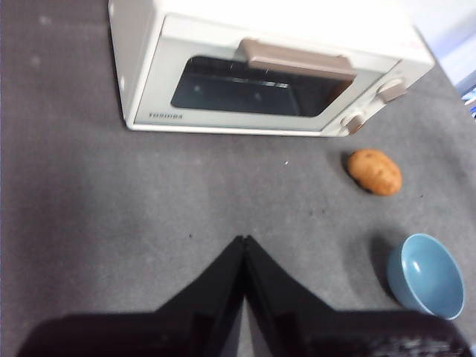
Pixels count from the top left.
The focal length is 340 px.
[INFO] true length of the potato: 9.6 cm.
